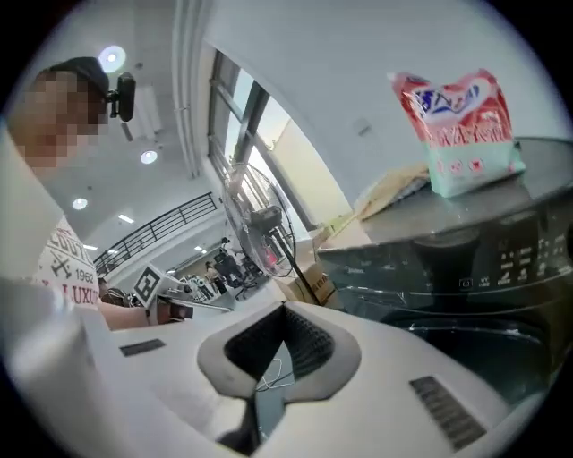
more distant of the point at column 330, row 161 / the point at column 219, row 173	The point at column 219, row 173.
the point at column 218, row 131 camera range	8.8ft.
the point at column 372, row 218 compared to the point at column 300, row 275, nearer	The point at column 372, row 218.
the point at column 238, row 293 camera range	9.9ft.
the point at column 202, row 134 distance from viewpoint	9.7ft.
